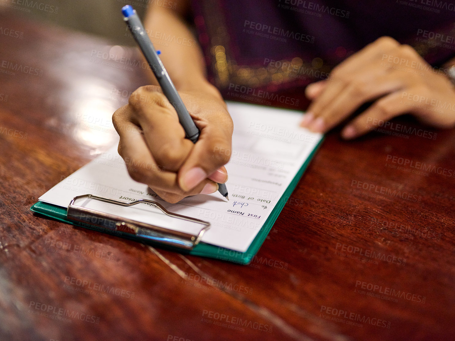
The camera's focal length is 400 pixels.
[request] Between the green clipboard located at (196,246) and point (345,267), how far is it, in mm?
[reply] 94 mm.
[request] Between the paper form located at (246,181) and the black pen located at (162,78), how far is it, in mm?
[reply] 111 mm.
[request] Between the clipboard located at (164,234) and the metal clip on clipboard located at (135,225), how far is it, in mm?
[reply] 21 mm.
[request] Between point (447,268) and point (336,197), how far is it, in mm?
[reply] 94 mm.
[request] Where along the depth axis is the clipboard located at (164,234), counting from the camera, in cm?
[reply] 25.2 cm.
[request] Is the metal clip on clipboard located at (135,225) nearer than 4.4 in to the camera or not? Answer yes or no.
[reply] No.
